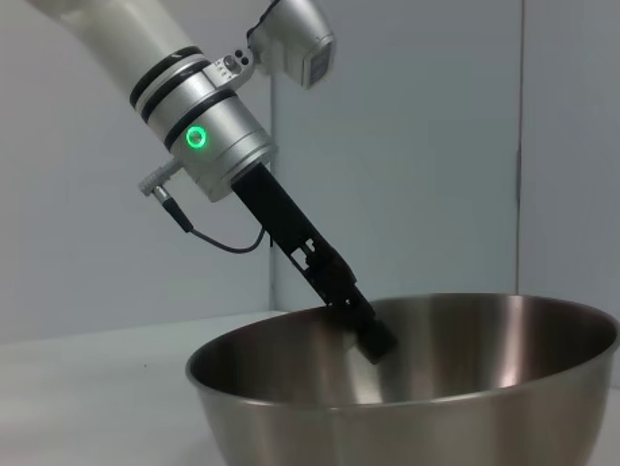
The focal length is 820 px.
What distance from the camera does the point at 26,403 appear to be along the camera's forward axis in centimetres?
64.0

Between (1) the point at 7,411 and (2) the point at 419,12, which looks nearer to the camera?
(1) the point at 7,411

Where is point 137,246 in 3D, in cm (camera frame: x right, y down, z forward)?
(-19.6, 1.5, 92.8)

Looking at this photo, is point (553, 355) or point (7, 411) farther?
point (7, 411)

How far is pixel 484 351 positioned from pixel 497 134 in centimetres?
30.1

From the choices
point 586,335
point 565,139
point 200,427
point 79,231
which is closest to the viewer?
point 586,335

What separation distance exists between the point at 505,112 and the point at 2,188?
50.0 centimetres

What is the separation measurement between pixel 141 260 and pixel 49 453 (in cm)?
42.5

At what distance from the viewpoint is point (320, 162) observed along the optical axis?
37.14 inches

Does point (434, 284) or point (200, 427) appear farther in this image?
point (434, 284)

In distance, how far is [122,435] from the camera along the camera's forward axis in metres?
0.560

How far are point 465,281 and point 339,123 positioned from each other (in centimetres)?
23.6

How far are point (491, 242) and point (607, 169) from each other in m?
0.135

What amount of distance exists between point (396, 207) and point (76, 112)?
35.1 cm

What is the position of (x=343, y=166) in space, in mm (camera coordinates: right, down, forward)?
(38, -74, 913)

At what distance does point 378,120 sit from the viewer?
864mm

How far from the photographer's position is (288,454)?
34.8 cm

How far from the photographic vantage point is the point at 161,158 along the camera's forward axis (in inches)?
36.61

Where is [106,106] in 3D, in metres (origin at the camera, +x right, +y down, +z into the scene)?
(-0.219, -0.136, 0.886)

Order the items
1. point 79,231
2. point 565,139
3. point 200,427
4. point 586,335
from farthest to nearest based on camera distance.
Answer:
point 79,231 > point 565,139 > point 200,427 > point 586,335

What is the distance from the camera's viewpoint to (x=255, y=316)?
1.013m

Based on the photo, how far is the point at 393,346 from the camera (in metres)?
0.520

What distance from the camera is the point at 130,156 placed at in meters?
0.909
